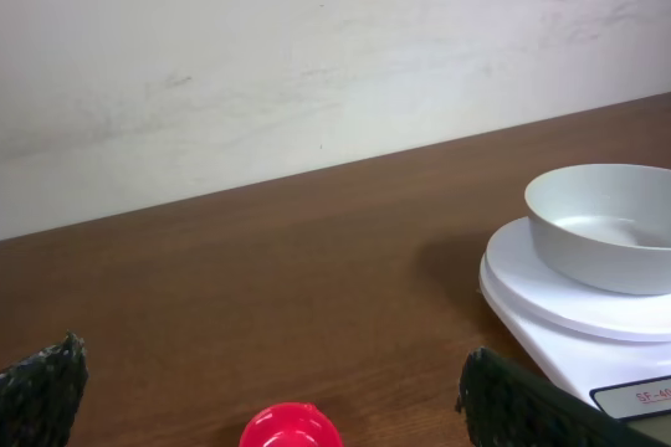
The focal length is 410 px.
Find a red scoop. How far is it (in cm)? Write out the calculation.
Pixel: (288, 426)
Edge pixels: (249, 424), (332, 424)
Apparent span = 332 - 249 = 83 px
Actual span ≈ 4.9 cm
Depth = focal length · actual span / apparent span = 410 · 4.9 / 83 = 24.2 cm
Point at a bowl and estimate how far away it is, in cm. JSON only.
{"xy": [600, 205], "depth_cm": 32.4}
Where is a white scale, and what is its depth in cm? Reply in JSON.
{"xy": [595, 334], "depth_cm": 25.2}
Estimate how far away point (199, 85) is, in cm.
55.9
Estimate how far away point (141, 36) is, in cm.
52.2
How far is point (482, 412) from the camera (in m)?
0.090
